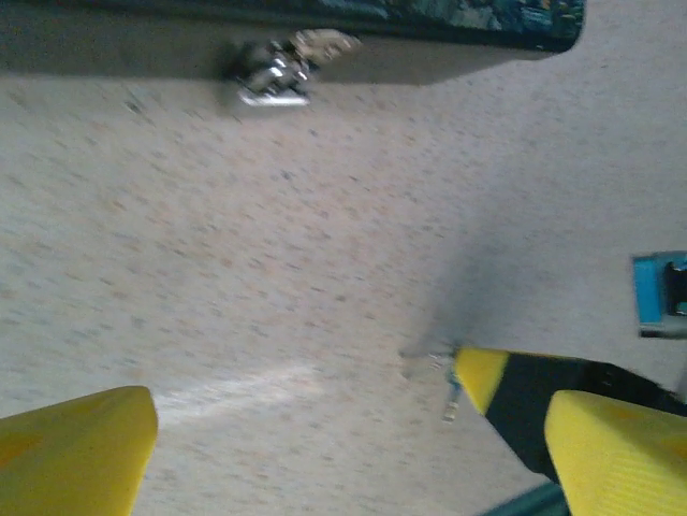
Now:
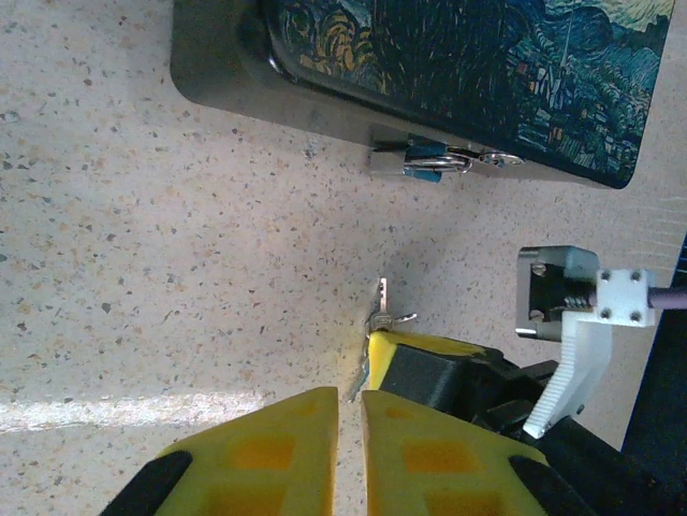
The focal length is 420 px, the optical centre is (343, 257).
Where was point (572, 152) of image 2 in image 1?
[445, 9]
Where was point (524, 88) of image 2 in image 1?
out of view
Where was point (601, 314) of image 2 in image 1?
moved
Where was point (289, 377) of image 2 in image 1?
[193, 369]
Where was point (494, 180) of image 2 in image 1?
[429, 88]
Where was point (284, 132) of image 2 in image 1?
[90, 87]
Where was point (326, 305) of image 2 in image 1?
[219, 281]
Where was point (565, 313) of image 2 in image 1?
moved
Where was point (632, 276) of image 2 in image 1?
moved
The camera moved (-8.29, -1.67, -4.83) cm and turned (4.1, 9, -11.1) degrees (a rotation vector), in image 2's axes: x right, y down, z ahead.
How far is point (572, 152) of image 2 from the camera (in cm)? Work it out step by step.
Same point in image 1: (445, 9)
Lens distortion: small
Corrected for the turn = (445, 9) rotated by (-4.1, -9, 11.1) degrees = (415, 71)
Disparity in x = 415 − 572 = -157 px
Pixels from centre = 415 − 343 = 72 px
Depth = (focal length × move right − pixels from centre × move ahead) ÷ disparity = (420 × (-8.29) − 72 × (-4.83)) ÷ (-157) = (-3481.8 − (-347.76)) ÷ (-157) = -3134.04 ÷ (-157) = 20.0 cm
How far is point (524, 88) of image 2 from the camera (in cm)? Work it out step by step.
Same point in image 1: out of view, so can't triangulate
Depth by eye ≈ 16.5 cm
